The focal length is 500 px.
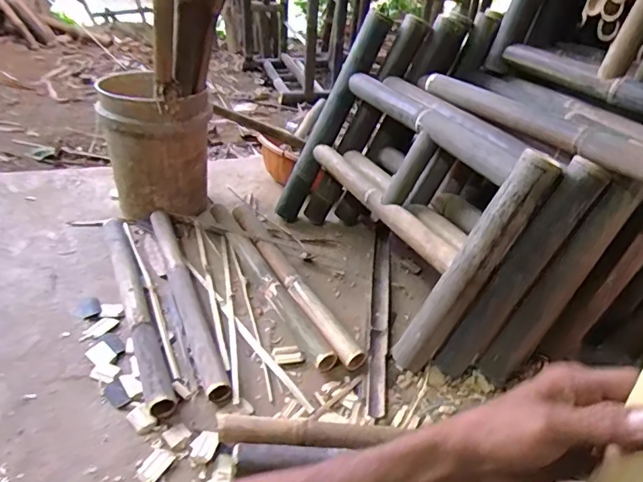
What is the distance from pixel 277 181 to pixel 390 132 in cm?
46.3

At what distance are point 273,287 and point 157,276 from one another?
0.928 feet

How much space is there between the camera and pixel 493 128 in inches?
43.15

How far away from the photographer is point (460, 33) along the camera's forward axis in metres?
1.29

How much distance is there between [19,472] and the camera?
0.80m

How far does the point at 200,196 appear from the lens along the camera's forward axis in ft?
4.74

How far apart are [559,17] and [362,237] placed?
763 mm

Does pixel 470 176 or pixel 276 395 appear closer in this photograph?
pixel 276 395

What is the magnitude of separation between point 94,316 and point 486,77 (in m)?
1.14

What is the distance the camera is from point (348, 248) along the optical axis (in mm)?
1370

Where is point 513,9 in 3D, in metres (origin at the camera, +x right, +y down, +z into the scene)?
(0.486, -0.584, 1.255)

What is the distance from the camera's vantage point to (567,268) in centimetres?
94.8

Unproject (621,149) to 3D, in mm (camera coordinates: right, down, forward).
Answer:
(505, -155, 838)

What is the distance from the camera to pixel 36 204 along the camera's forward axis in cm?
138.7

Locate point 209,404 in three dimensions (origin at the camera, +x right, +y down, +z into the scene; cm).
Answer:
(-21.0, 30.7, 93.5)

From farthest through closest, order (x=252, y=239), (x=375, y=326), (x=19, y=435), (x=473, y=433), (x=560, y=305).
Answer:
(x=252, y=239), (x=375, y=326), (x=560, y=305), (x=19, y=435), (x=473, y=433)

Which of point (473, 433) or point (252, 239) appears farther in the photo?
point (252, 239)

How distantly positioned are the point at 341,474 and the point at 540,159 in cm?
72.0

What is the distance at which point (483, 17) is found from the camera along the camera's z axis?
4.251 ft

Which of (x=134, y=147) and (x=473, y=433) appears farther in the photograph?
(x=134, y=147)

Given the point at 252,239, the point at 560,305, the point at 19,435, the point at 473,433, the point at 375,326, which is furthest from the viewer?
the point at 252,239

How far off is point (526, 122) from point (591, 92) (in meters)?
0.30

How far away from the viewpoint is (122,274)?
1177 mm
